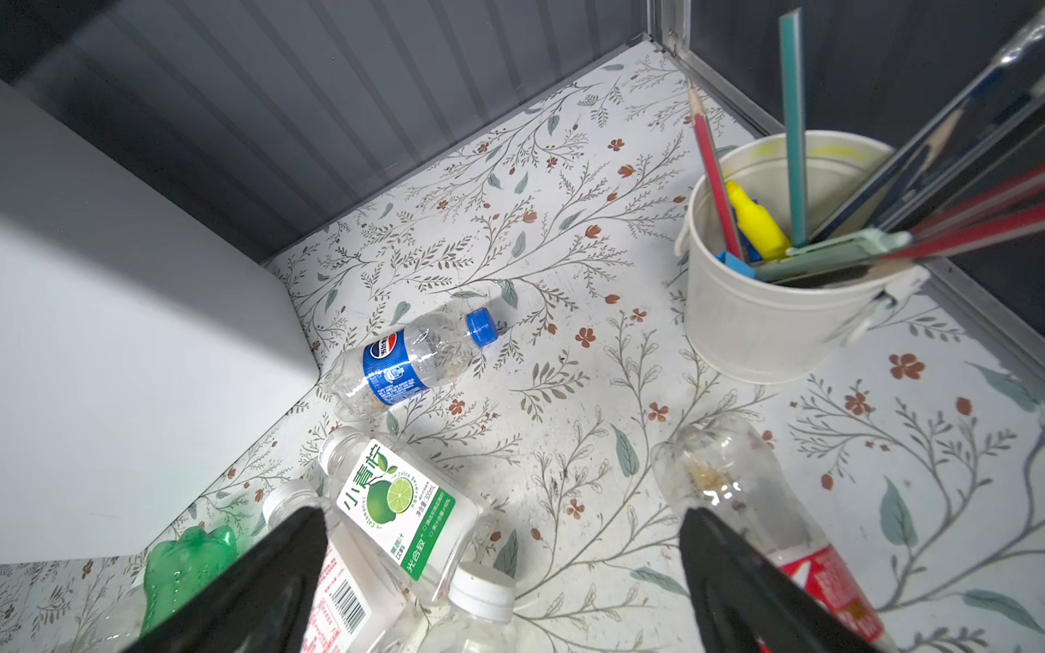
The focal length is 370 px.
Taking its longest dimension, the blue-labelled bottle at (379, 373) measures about 151 mm.
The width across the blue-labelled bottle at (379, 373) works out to 52 mm.
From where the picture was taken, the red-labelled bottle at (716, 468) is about 211 mm away.
